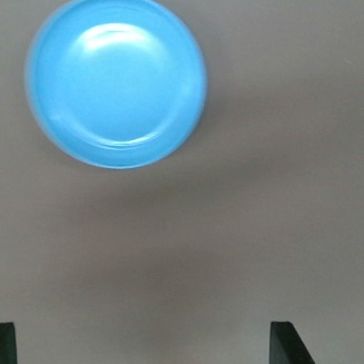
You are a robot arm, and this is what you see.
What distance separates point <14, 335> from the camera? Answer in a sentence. Point <14, 335> sits about 15.8 cm away.
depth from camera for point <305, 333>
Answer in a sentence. The depth is 63.3 cm.
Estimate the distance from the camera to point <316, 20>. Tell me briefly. Around 48.6 cm.
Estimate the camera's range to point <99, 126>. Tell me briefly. Around 51.5 cm.
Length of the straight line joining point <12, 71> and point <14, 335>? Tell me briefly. Best guess: 40.8 cm.
